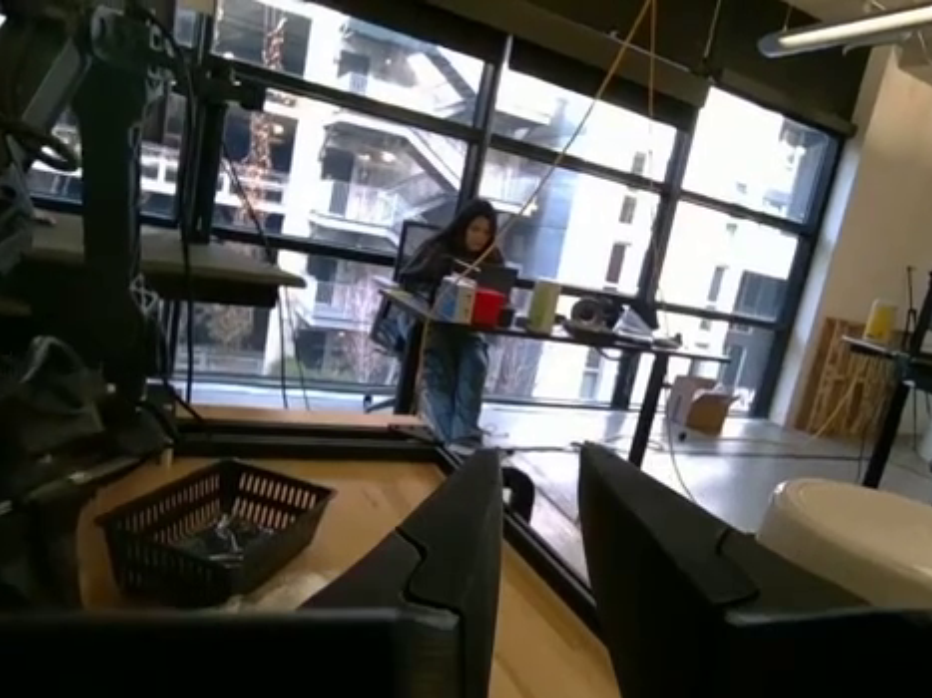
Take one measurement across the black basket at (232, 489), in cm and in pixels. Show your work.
Real span ≈ 16.7 cm
Edge pixels: (116, 580), (319, 486)
Span in the image = √((319 - 116)² + (580 - 486)²) = 224 px
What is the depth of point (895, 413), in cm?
313.2
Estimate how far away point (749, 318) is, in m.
4.690
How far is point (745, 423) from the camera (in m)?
5.078
